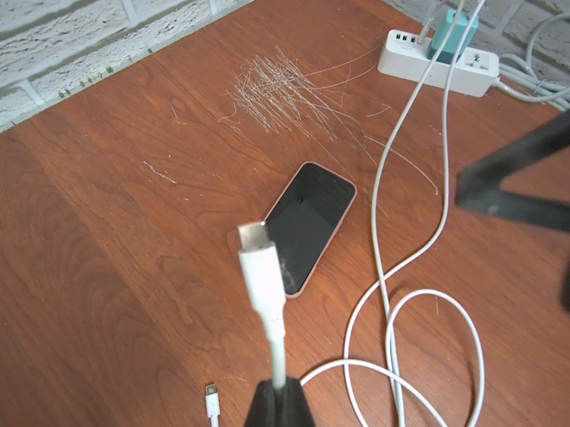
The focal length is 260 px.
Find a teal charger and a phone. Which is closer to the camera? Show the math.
Teal charger: at (446, 55), depth ≈ 35.1 cm
Phone: at (308, 211), depth ≈ 29.9 cm
Compare the depths: 29.9 < 35.1
Answer: phone
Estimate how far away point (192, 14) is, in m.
0.422
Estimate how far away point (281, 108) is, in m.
0.356
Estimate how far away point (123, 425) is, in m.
0.223
